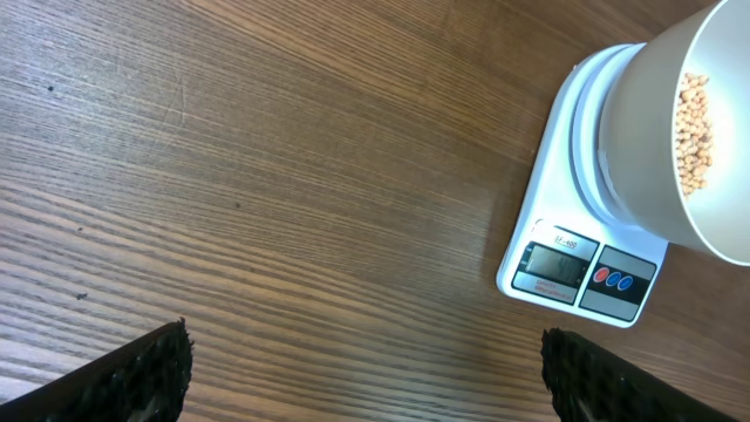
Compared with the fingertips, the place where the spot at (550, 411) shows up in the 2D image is lower.
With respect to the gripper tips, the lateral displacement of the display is 0.134 metres to the right.
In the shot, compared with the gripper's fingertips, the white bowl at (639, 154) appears higher.
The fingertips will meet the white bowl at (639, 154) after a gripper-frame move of 0.158 metres to the right, 0.004 metres up and 0.147 metres forward.
